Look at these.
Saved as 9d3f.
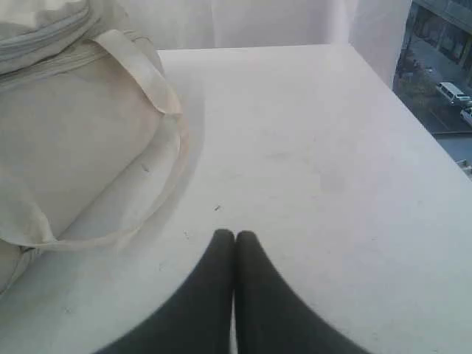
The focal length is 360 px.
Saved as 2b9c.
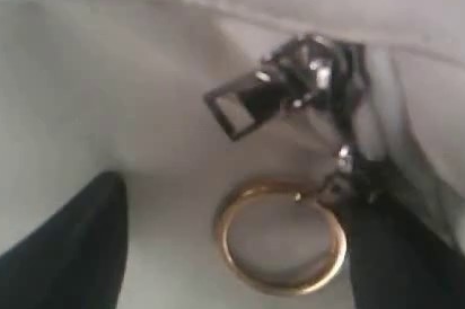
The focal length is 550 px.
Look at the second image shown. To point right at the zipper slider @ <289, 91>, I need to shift 0.9 centimeters to the right and 3.5 centimeters up.
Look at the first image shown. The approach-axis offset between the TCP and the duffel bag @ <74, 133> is 22.5 centimeters.
